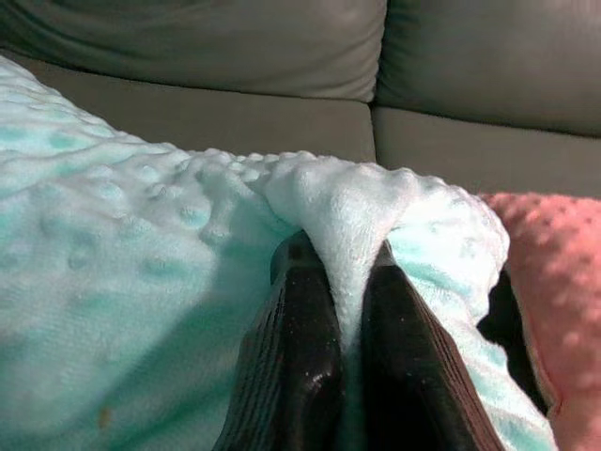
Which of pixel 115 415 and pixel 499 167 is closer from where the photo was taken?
pixel 115 415

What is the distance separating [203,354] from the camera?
0.287 ft

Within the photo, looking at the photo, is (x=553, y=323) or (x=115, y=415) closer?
(x=115, y=415)

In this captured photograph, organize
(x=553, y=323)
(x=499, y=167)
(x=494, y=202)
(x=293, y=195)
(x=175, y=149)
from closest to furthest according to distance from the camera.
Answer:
(x=293, y=195), (x=175, y=149), (x=553, y=323), (x=494, y=202), (x=499, y=167)

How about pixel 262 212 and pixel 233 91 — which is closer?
pixel 262 212

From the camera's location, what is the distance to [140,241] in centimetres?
10.3

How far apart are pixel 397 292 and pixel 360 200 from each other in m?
0.028

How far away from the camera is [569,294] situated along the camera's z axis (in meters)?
0.272

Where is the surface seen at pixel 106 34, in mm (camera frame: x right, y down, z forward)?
(-227, -216, 440)

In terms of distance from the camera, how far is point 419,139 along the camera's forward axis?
478 millimetres

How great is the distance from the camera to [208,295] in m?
0.097

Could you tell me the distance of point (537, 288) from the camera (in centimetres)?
29.3

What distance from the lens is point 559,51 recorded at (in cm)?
46.6

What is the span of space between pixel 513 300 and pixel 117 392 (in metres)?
0.333

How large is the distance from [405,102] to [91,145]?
0.443 m

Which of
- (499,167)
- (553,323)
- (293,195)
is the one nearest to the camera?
(293,195)

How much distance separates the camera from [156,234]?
0.106 metres

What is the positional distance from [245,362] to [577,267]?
0.302 m

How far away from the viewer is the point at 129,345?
0.086 m

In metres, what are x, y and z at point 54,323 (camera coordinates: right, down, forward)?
(-0.056, 0.023, 0.086)

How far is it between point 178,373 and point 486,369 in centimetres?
7.5

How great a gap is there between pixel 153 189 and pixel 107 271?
48 millimetres

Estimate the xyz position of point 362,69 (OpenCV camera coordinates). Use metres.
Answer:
(0.079, -0.202, 0.510)
